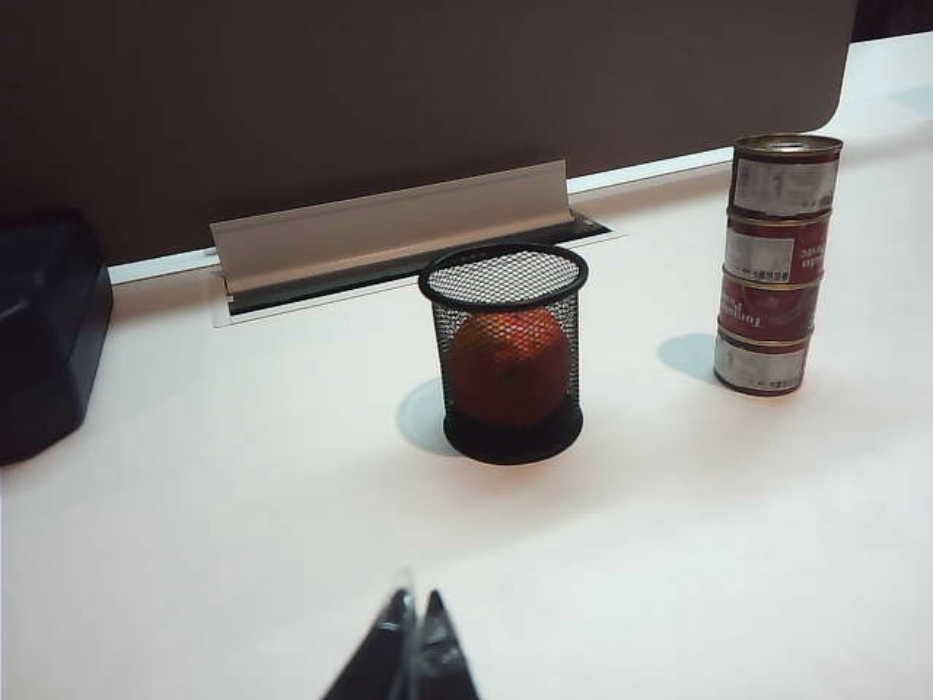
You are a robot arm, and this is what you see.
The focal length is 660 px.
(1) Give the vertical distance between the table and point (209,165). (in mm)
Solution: 101
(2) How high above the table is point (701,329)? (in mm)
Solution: 0
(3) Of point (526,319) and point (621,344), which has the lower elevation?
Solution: point (621,344)
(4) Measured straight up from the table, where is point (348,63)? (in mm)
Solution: 173
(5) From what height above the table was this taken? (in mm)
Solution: 234
